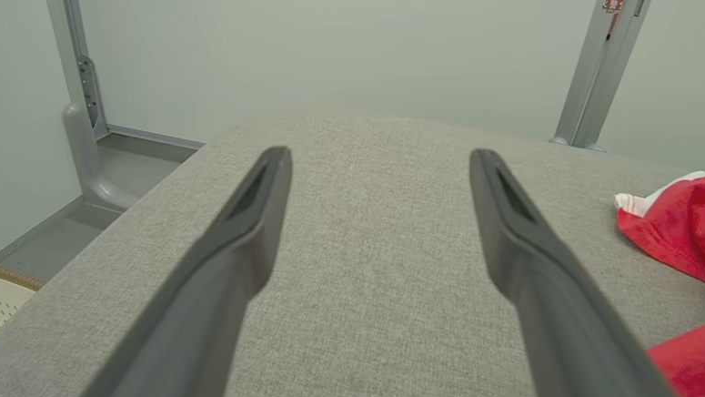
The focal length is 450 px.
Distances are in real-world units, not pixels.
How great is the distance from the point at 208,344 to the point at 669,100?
83.9 centimetres

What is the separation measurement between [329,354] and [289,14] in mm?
670

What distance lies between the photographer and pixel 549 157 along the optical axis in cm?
44.5

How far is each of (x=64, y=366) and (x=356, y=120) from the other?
338 mm

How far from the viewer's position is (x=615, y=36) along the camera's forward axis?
0.66 m

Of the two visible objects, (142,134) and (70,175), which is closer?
(70,175)

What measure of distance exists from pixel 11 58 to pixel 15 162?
0.497 feet

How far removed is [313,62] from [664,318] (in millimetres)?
682

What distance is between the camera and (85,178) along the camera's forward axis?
2.526 ft

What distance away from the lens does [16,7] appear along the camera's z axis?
0.57 metres

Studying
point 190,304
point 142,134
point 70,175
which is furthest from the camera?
point 142,134

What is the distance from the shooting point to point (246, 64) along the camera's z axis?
84.8cm

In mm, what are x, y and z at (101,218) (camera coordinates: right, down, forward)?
(-450, 35, 812)

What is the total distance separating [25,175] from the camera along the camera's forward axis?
2.198 feet

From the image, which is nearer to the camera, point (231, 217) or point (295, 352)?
point (231, 217)

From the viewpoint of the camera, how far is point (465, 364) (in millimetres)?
254

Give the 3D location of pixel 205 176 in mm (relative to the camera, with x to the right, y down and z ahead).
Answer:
(-132, -21, 401)

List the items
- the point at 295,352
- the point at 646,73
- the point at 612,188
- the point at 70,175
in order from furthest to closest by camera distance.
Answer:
the point at 70,175 > the point at 646,73 > the point at 612,188 > the point at 295,352

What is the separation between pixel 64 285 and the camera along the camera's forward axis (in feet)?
0.99

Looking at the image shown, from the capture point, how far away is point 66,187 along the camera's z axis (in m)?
0.75

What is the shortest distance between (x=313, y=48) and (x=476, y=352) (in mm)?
662

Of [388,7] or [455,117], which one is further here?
[455,117]

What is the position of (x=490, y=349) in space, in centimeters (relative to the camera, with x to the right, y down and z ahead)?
(7.9, 8.5, 26.2)
